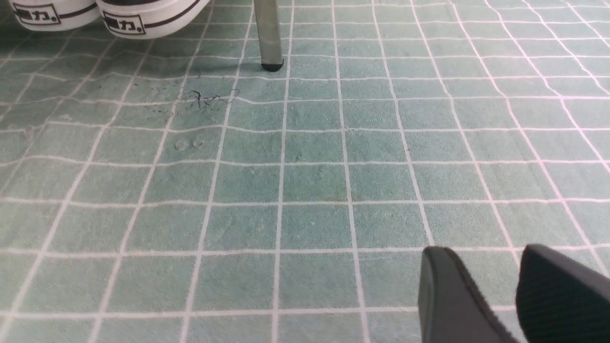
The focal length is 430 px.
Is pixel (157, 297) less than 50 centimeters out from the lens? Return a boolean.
True
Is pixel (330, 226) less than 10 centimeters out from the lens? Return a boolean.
False
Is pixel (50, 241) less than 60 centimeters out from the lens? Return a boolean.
True
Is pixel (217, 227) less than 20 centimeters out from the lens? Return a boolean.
False
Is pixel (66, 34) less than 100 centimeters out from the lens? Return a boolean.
True
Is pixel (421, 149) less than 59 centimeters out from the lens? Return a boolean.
True
